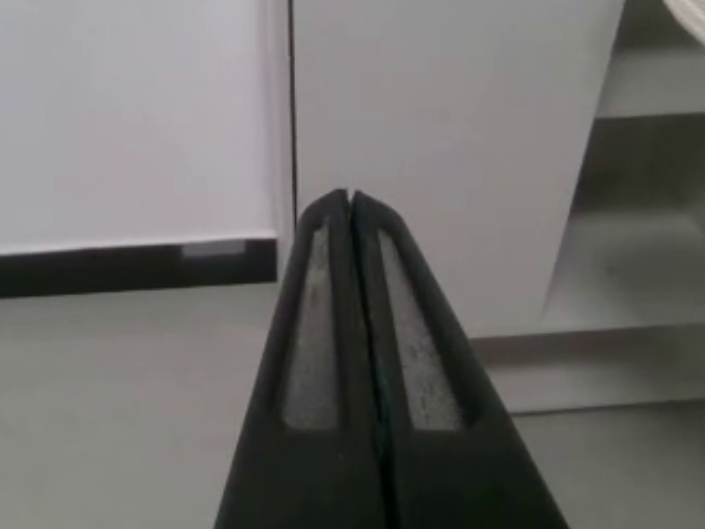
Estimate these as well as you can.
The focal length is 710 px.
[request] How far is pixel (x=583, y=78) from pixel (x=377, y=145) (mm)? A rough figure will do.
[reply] 143
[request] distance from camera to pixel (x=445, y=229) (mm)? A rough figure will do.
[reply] 542
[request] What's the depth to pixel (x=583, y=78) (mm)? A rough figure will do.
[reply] 479
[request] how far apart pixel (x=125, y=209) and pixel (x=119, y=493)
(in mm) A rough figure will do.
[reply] 290
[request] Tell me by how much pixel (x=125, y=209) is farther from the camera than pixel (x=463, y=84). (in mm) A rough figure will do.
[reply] 267
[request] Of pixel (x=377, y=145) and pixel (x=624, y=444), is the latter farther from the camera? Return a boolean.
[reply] true
